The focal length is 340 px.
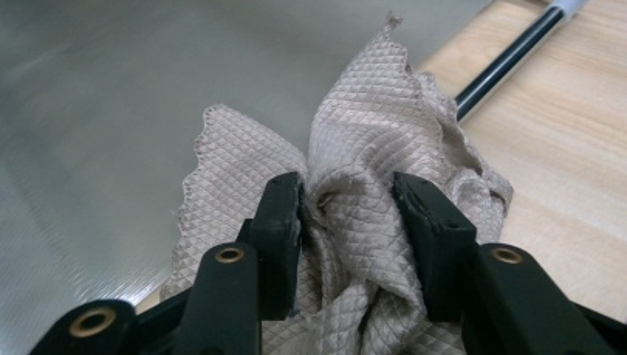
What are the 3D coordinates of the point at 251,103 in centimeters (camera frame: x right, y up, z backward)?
(-2.8, 3.4, -15.5)

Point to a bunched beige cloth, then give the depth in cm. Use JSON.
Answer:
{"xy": [369, 148], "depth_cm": 9.9}

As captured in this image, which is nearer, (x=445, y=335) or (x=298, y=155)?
(x=445, y=335)

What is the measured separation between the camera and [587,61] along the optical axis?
0.498 ft

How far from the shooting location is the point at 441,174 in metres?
0.102

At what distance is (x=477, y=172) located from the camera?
0.348 feet

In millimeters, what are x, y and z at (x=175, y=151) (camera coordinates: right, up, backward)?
(-56, 11, -136)

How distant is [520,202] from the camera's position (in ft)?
0.372

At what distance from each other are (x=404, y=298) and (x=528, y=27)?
0.528 feet

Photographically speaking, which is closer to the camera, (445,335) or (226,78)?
(445,335)

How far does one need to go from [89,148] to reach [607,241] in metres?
0.202

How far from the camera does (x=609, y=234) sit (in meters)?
0.111

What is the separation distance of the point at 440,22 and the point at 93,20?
19.1 cm

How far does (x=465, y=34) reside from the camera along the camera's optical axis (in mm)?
170

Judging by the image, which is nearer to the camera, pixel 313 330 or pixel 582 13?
pixel 313 330

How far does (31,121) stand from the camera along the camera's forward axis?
6.21 inches

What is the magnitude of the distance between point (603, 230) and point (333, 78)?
0.120 m

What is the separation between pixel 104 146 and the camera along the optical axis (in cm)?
14.7
